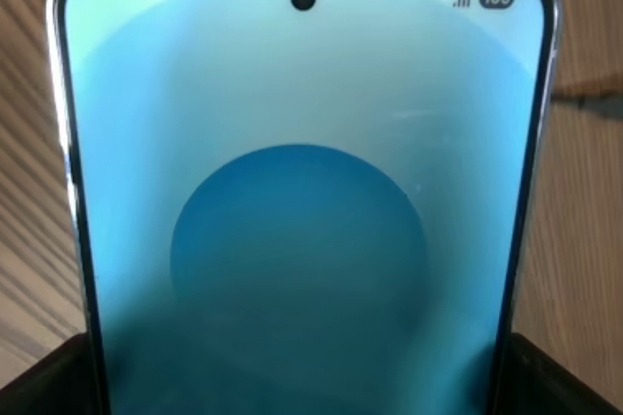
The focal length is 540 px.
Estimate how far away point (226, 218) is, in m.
0.081
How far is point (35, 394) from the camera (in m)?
0.069
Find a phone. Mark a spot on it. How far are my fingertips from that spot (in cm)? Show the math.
Where the fingertips would meet: at (297, 365), depth ~ 9.5 cm
Phone: at (304, 89), depth ~ 7.5 cm
Ahead = object depth - fingertip depth = 7.5 - 9.5 = -2.0 cm
Right of the fingertips ~ 0.1 cm
Down from the fingertips ~ -4.6 cm
Straight-line distance = sqrt(ahead**2 + right**2 + down**2) = sqrt((-2.0)**2 + 0.1**2 + (-4.6)**2) = 5.0 cm
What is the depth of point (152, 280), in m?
0.085
